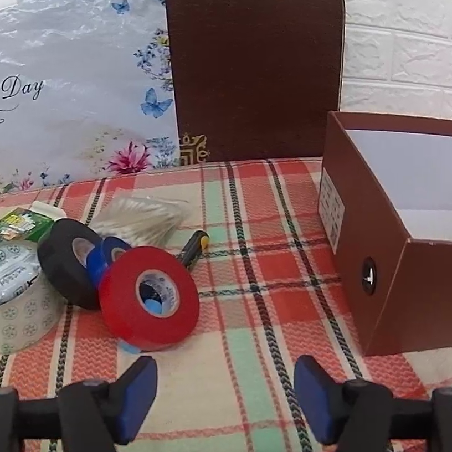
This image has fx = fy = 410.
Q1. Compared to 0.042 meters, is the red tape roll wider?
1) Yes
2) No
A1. 1

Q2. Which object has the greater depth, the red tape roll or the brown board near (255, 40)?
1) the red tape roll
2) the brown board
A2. 2

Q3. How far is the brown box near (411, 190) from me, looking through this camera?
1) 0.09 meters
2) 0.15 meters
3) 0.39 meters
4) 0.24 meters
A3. 3

